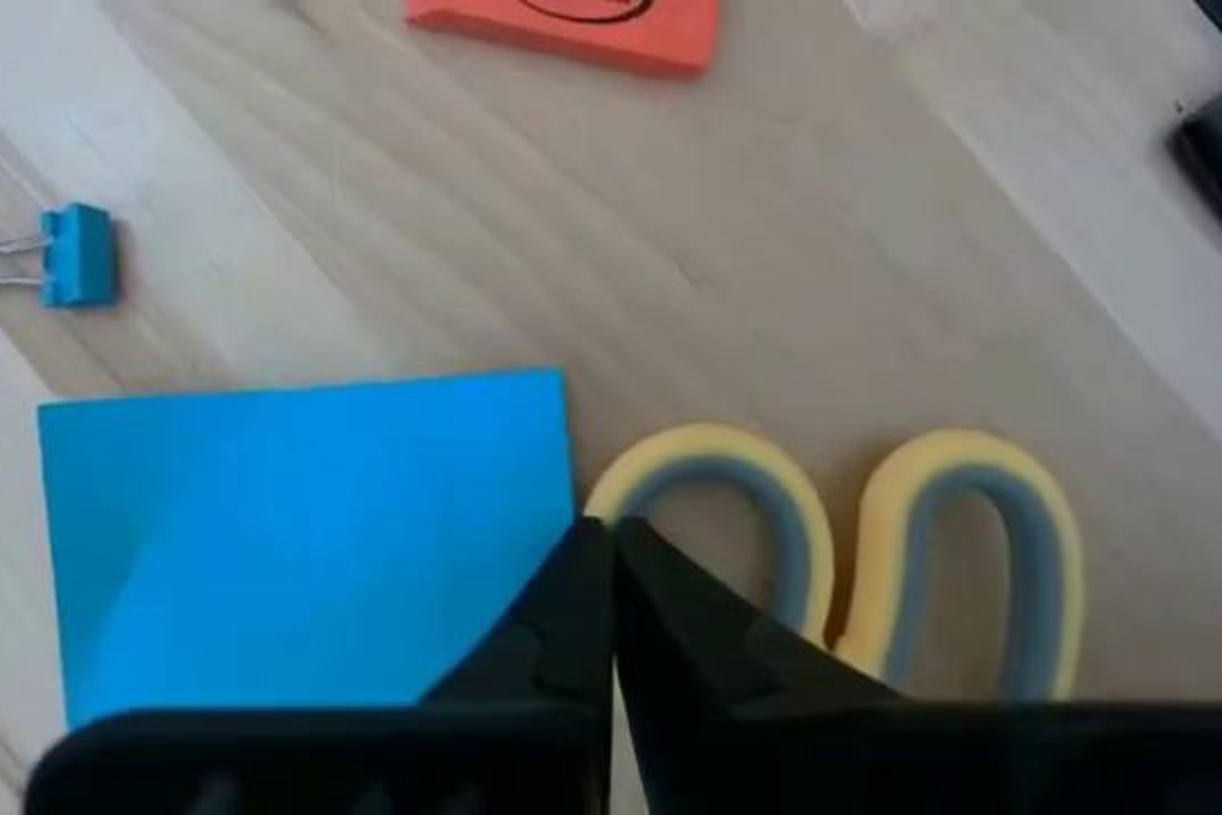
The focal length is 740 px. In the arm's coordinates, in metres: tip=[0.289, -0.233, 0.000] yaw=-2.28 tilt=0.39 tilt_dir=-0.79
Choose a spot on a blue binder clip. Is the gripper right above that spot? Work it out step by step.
Blue binder clip: at (55, 252)
Spot straight below the gripper: (600, 542)
Gap right in the image ≈ -0.080 m
Gap up in the image ≈ 0.043 m
Image right, in the arm's axes = (cos(yaw), sin(yaw)) = (cos(-2.28), sin(-2.28)) = (-0.651, -0.759)
Image up, in the arm's axes = (-sin(yaw), cos(yaw)) = (0.759, -0.651)
Move = gap right × image right + gap up × image up = -0.080 × (-0.651, -0.759) + 0.043 × (0.759, -0.651) = (0.085, 0.033) m
Goal = tip + move = (0.289, -0.233) + (0.085, 0.033) = (0.374, -0.200) m
Length of the move = √(0.085² + 0.033²) = 0.091 m
Lined up (within 0.02 m)? 0.091 ≥ 0.02, so no
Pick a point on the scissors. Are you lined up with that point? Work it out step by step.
Scissors: at (822, 544)
Spot straight below the gripper: (600, 542)
Gap right in the image ≈ 0.029 m
Gap up in the image ≈ 0.001 m
Image right, in the arm's axes = (cos(yaw), sin(yaw)) = (cos(-2.28), sin(-2.28)) = (-0.651, -0.759)
Image up, in the arm's axes = (-sin(yaw), cos(yaw)) = (0.759, -0.651)
Move = gap right × image right + gap up × image up = 0.029 × (-0.651, -0.759) + 0.001 × (0.759, -0.651) = (-0.018, -0.023) m
Goal = tip + move = (0.289, -0.233) + (-0.018, -0.023) = (0.271, -0.256) m
Length of the move = √((-0.018)² + (-0.023)²) = 0.029 m
Lined up (within 0.02 m)? 0.029 ≥ 0.02, so no
